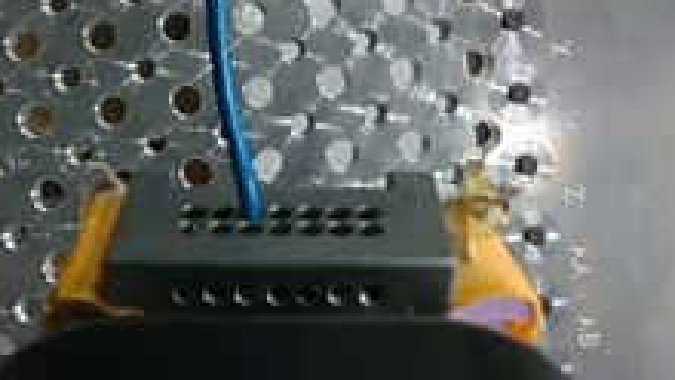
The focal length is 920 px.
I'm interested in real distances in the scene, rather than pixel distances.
### Let me check the distance from the point at (418, 194) to the point at (136, 252). No need to be exact.
approximately 0.04 m

### Which is at a greater distance from the camera, the point at (7, 62) or the connector near (274, 237)?
the point at (7, 62)

### What distance separates the point at (348, 10) from the camera? No need to be exact.
approximately 0.25 m

